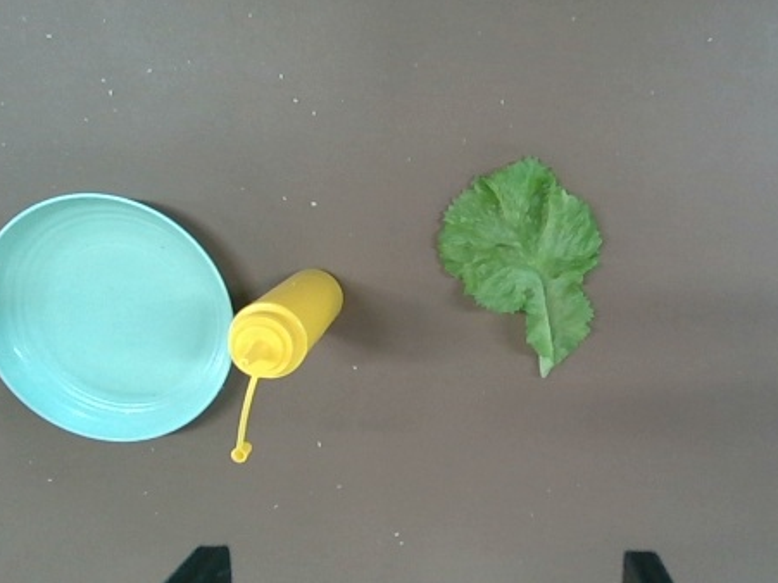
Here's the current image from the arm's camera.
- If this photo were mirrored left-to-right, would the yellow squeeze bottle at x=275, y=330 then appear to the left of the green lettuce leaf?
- no
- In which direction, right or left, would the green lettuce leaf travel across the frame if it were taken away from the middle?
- right
